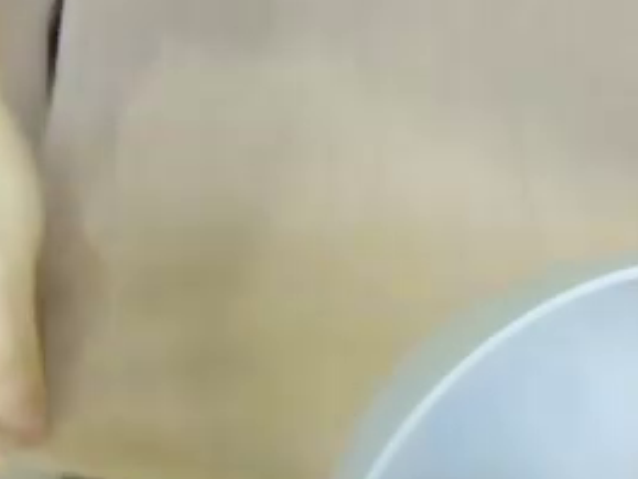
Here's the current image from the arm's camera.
What depth would a depth sensor at the camera report for the spot at pixel (x=605, y=42), in cm? Answer in a sentence. -> It's roughly 44.2 cm from the lens.
Could you work out the distance between the spot at pixel (x=6, y=261) and the spot at pixel (x=521, y=157), in cm? Tell me briefly. -> Straight line: 25.7 cm.
Let me know the depth of the spot at pixel (x=521, y=157). In cm, please. Answer in a sentence. -> It's roughly 43.0 cm from the lens.
For this image, determine the depth of the spot at pixel (x=422, y=37). In cm, please. Tell me briefly. -> Approximately 42.6 cm.
Could you tell me how far apart the spot at pixel (x=422, y=37) and the spot at pixel (x=104, y=107) really are, in cm? Tell me briefly. -> 15.9 cm or so.
The spot at pixel (x=201, y=364) closer than the spot at pixel (x=6, y=261)? -> no
Compute the depth of the spot at pixel (x=104, y=107) in camera coordinates. In cm, please. Tell me briefly. -> 40.2 cm, roughly.
How far would I have to move to get from the spot at pixel (x=605, y=42) to the spot at pixel (x=201, y=364) in a straight line, in cm? Answer in a sentence. -> My estimate is 26.7 cm.
